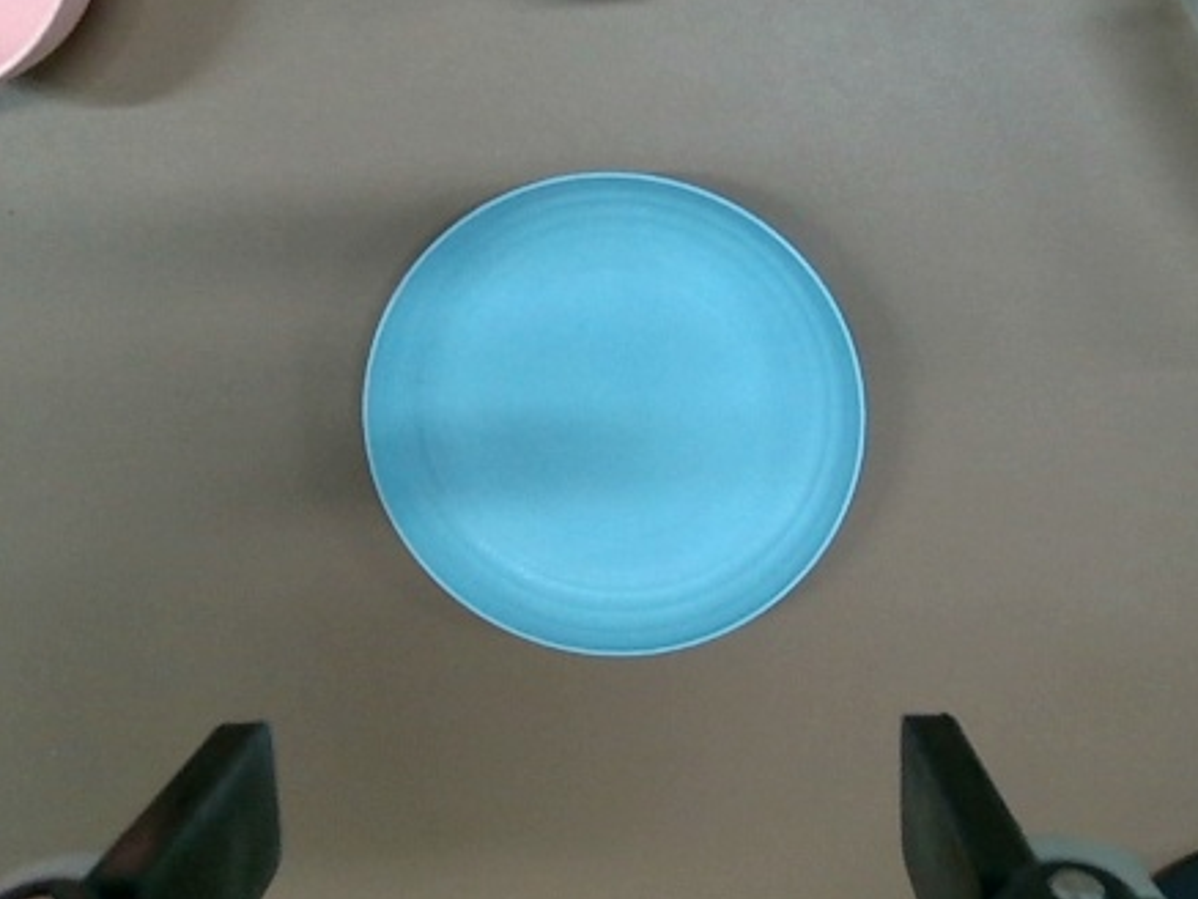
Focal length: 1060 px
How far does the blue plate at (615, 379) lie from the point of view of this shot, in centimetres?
Somewhere near 44cm.
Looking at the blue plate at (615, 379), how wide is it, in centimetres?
Looks like 20cm.
